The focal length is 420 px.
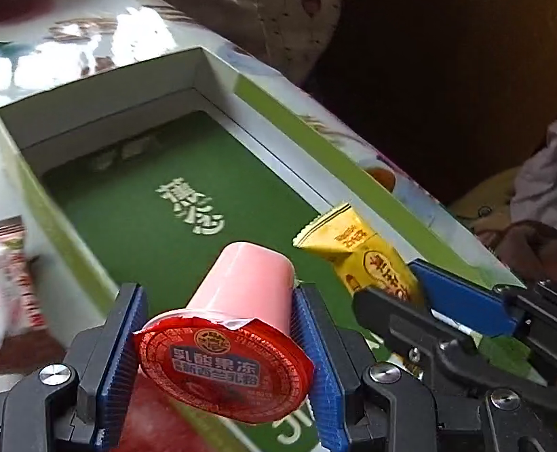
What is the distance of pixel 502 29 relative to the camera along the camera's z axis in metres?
0.719

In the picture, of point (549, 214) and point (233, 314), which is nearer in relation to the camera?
point (233, 314)

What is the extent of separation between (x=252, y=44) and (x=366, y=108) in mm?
443

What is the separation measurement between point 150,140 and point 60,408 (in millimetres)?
193

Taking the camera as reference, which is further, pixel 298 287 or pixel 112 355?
pixel 298 287

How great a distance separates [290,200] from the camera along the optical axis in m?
0.244

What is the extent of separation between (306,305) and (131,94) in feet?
0.625

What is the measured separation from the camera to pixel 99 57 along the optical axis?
0.279 metres

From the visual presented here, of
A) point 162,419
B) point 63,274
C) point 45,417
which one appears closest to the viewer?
point 45,417

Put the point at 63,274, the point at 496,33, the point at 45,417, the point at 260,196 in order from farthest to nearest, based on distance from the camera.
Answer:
the point at 496,33
the point at 260,196
the point at 63,274
the point at 45,417

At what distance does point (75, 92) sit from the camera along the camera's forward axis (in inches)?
8.04

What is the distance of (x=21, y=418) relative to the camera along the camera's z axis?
60 millimetres

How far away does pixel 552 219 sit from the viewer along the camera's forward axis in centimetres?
78.0

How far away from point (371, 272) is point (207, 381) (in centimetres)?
9.0

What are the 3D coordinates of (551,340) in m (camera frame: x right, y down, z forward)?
(0.113, 0.048, 0.140)

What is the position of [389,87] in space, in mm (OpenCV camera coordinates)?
(267, -316, 922)

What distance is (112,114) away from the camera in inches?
9.34

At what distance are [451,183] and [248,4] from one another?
0.657m

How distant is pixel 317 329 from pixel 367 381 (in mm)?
23

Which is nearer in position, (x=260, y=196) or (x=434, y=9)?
(x=260, y=196)

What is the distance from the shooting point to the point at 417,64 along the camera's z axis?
2.810 ft

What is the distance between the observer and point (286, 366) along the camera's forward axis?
0.092 m

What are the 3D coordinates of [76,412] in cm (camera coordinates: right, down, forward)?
(-3.9, 3.9, 7.1)
